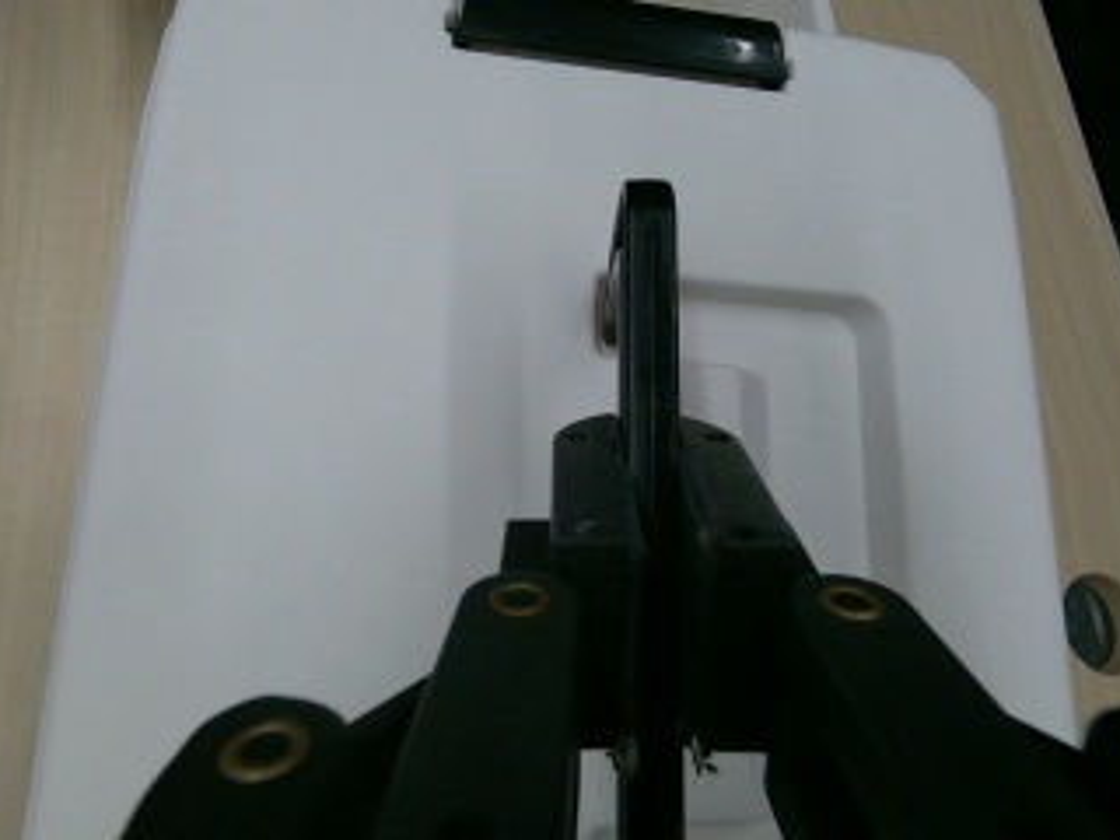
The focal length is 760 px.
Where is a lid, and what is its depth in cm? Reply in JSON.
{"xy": [344, 351], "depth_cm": 12.4}
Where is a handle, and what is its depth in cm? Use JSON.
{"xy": [649, 330], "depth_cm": 9.4}
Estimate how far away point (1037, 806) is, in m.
0.048
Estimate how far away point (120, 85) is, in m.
0.353
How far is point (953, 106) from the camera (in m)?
0.168
